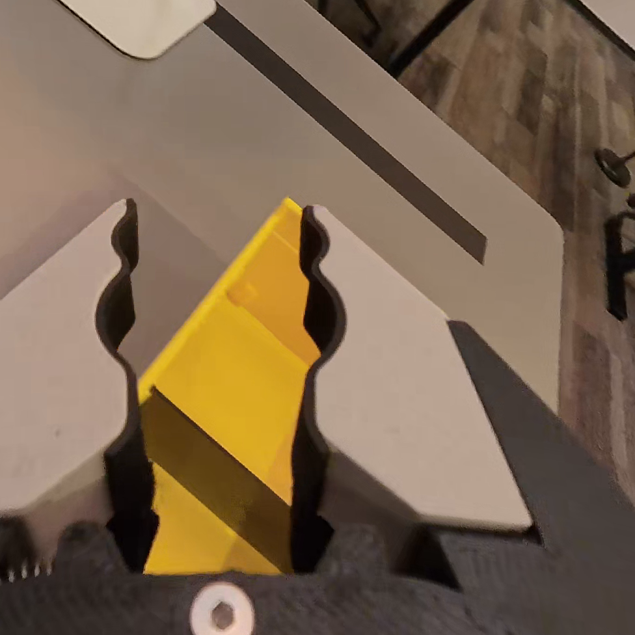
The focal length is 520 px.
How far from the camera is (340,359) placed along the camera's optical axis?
0.087 m

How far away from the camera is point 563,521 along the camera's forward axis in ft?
0.237

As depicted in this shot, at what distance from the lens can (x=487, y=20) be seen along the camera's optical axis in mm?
3037

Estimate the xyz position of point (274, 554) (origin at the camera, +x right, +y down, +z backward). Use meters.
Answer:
(-0.030, 0.136, -0.326)

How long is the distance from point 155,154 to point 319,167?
178mm

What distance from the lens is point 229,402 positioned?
0.361 meters

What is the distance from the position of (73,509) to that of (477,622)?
0.046m

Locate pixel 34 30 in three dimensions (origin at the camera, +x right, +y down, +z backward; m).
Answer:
(-0.234, -0.239, -0.373)

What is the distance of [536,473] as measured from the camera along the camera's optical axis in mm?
77

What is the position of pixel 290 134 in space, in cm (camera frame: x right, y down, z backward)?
(-3.1, -18.8, -51.4)

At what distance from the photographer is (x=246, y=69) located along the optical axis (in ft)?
1.688

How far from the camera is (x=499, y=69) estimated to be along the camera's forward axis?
2.819 meters

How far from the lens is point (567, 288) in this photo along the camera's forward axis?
2.232 m

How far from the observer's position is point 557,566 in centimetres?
6.7
